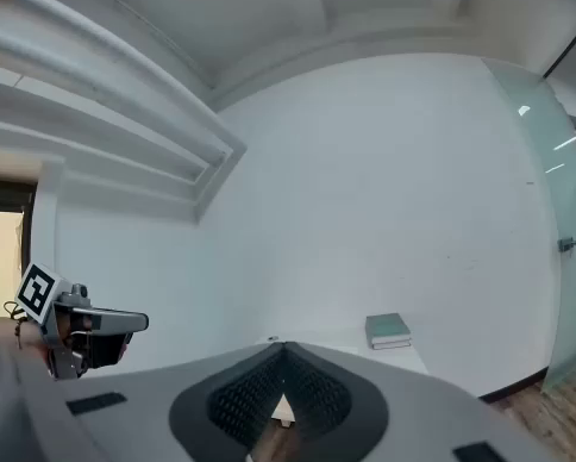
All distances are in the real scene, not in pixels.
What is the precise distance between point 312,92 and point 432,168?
0.918m

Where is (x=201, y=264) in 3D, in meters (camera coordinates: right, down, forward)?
(-0.663, 0.253, 1.281)

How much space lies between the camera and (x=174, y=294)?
3.323 ft

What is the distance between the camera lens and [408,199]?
869 millimetres

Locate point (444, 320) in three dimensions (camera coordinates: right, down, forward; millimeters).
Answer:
(859, 464, 728)

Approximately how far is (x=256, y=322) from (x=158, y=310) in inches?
24.76

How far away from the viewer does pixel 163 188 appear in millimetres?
1124

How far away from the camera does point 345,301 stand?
3.031 feet

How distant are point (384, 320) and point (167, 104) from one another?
1.639 metres

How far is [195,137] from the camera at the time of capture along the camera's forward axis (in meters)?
1.052

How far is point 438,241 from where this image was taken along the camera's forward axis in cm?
79.7

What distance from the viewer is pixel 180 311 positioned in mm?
1013

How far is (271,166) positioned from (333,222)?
54.1 cm

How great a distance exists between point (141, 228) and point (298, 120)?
121.3cm

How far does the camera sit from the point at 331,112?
1.054 metres

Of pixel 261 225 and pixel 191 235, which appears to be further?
pixel 191 235

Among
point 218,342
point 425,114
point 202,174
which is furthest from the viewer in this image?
point 202,174

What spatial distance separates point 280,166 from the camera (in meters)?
1.130

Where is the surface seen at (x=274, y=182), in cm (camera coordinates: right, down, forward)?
(-8.6, -30.7, 113.2)

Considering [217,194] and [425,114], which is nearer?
[425,114]

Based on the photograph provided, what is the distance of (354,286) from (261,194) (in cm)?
79.1

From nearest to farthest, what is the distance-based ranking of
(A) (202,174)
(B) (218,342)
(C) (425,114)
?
1. (C) (425,114)
2. (B) (218,342)
3. (A) (202,174)

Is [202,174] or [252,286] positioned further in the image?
[202,174]
